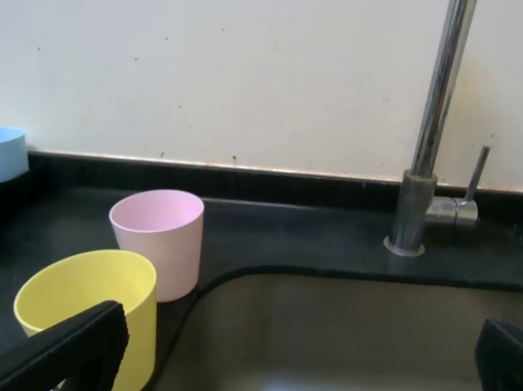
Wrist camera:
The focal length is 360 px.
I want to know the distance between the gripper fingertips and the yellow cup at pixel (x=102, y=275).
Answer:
21.7 centimeters
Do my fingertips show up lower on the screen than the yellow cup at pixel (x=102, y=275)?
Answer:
yes
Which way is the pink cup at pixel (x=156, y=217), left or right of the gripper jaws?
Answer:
left
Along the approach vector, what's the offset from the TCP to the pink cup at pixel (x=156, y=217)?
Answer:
21.2 centimeters
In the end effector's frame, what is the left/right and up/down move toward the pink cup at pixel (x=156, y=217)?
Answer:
left by 13.6 centimeters; down by 9.1 centimeters
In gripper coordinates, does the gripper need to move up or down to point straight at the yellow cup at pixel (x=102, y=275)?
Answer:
down
